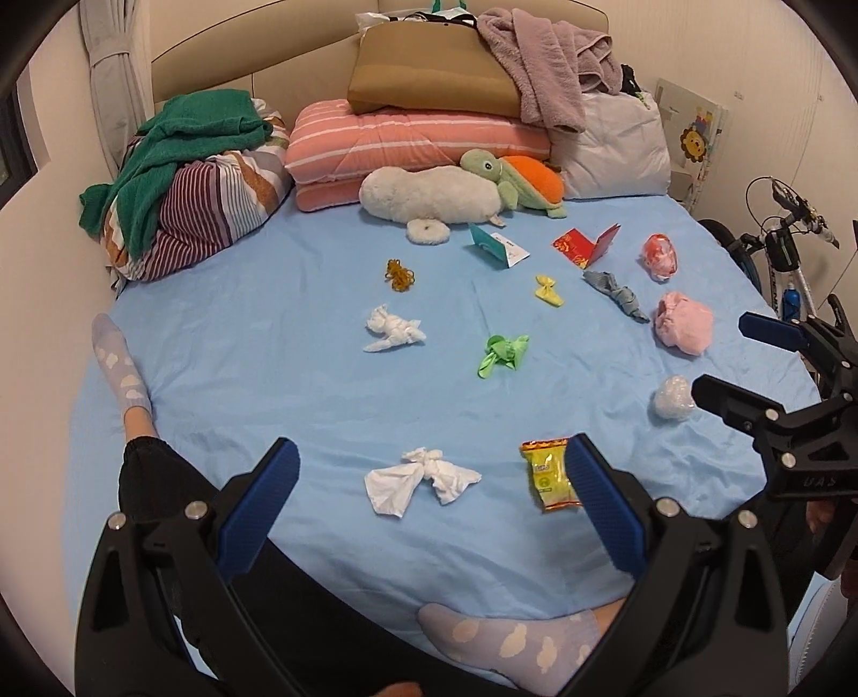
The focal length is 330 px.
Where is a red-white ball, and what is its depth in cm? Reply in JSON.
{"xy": [661, 256], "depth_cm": 51.8}
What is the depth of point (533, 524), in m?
0.319
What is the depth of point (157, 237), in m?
0.538
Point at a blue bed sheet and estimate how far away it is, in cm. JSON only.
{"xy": [267, 333], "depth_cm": 48.9}
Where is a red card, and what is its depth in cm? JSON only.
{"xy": [584, 249], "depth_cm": 59.0}
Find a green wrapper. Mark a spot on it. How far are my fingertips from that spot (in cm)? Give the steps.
Where the fingertips would meet: pixel (431, 435), depth ≈ 13.1 cm
Green wrapper: pixel (501, 353), depth ≈ 43.1 cm
Ahead = object depth − fingertip depth = 43.1 − 13.1 = 30.0 cm
Right of the fingertips ≈ 9.3 cm
Down from the fingertips ≈ -2.9 cm
Straight-line distance = √(ahead² + right² + down²) = √(30.0² + 9.3² + (-2.9)²) = 31.5 cm
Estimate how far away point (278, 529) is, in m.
0.314
